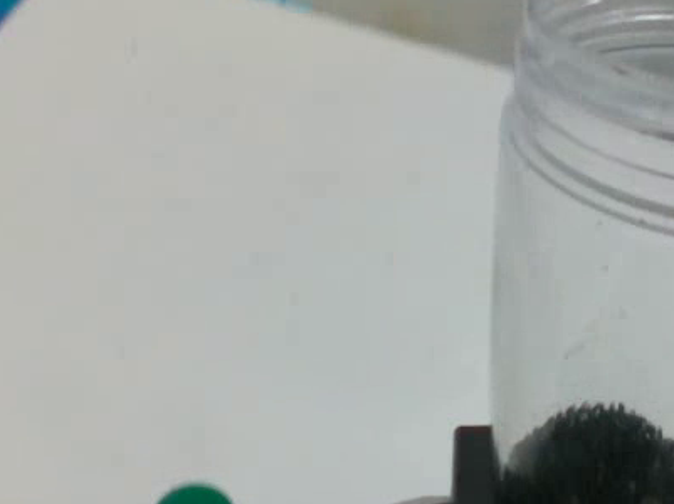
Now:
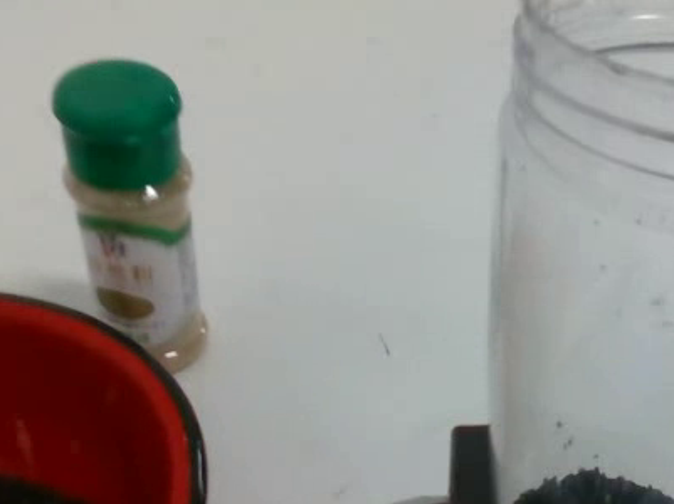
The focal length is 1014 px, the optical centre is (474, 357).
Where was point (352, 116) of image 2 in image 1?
[365, 362]
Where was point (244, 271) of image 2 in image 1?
out of view
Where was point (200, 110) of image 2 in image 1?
[247, 352]
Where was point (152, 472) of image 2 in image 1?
out of view
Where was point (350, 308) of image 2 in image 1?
out of view
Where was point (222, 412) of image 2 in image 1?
out of view
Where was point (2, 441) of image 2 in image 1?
out of view
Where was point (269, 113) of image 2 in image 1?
[301, 356]
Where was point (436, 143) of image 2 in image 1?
[429, 396]
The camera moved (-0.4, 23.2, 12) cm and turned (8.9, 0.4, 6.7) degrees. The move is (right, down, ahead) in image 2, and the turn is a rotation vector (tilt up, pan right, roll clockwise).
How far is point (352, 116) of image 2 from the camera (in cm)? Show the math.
Match in image 1: (365, 362)
Lens distortion: small
With the camera's turn undone = (365, 362) rotated by (-8.9, -0.4, -6.7) degrees = (367, 534)
Parallax in y = 534 - 116 = 418 px
Pixels from centre = 534 - 357 = 177 px
Depth = (focal length · move down - pixels from centre · move ahead) / parallax = (1014 · 23.2 - 177 · 12) / 418 = (23524.8 - 2124) / 418 = 21400.8 / 418 = 51.2 cm
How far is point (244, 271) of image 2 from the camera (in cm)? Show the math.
Match in image 1: out of view, so can't triangulate
Depth ≈ 41.4 cm
